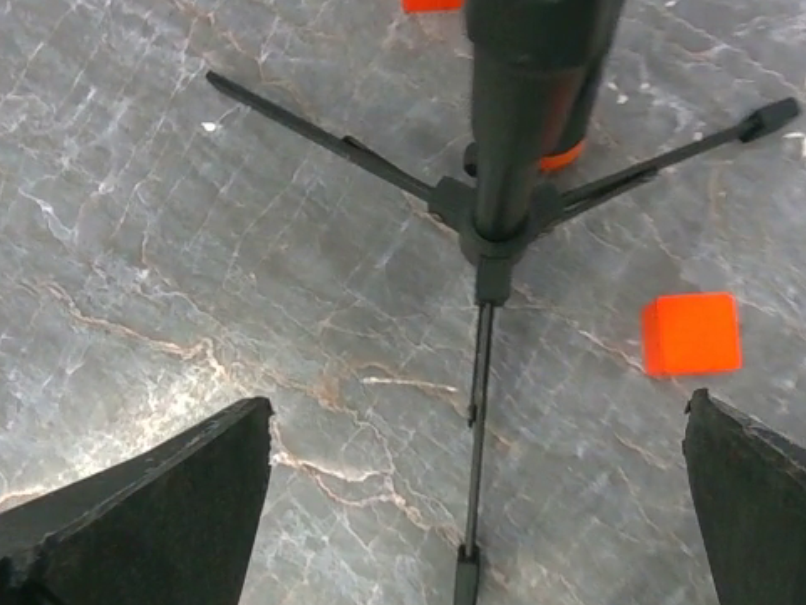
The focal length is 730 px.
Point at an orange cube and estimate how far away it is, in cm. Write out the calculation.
Position in the image: (687, 320)
Edges: (688, 294), (693, 372)
Span in pixels = sqrt((693 - 688)^2 + (372 - 294)^2) = 78 px
Actual span ≈ 2.6 cm
Depth = focal length * actual span / span in pixels = 730 * 2.6 / 78 = 24.3 cm
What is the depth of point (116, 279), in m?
0.256
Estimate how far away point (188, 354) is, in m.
0.254
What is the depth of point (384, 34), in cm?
27.0
